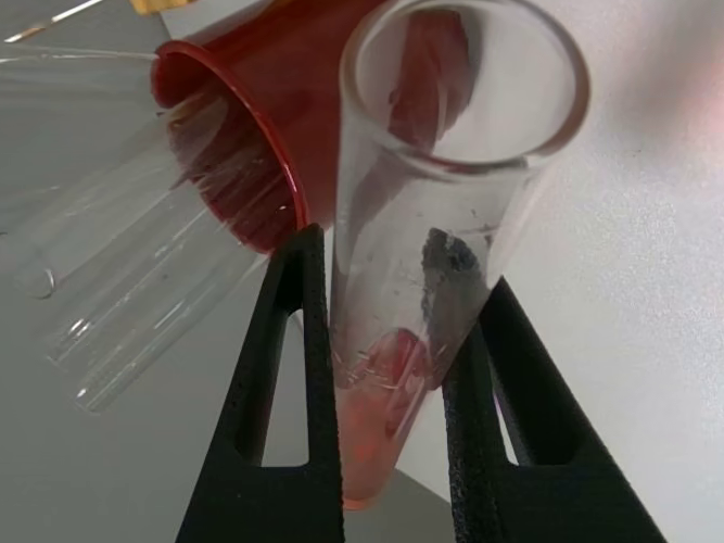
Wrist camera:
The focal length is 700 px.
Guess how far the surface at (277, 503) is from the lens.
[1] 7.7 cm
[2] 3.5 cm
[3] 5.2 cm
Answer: [1] 7.7 cm
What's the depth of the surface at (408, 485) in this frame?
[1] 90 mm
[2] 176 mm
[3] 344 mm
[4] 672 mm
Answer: [4] 672 mm
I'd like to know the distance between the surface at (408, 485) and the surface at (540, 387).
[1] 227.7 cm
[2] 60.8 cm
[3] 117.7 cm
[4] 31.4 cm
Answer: [2] 60.8 cm
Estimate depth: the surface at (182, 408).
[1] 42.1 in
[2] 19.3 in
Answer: [2] 19.3 in
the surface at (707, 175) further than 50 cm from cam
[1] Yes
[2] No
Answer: [2] No
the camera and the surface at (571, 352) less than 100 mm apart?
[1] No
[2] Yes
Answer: [1] No
